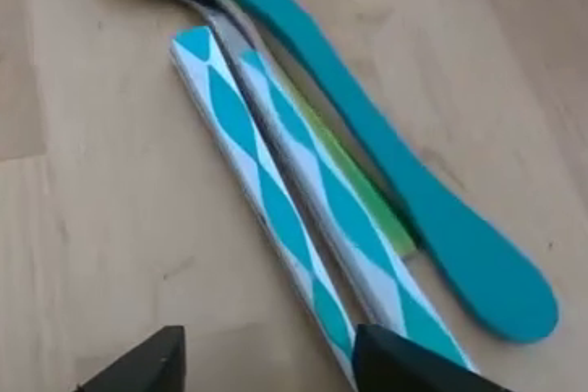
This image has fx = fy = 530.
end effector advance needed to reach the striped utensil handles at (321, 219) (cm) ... 2
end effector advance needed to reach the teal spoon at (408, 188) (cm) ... 3
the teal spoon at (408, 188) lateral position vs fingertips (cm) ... right: 4
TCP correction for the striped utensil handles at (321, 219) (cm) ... right: 1, up: 2
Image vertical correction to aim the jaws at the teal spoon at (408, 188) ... up
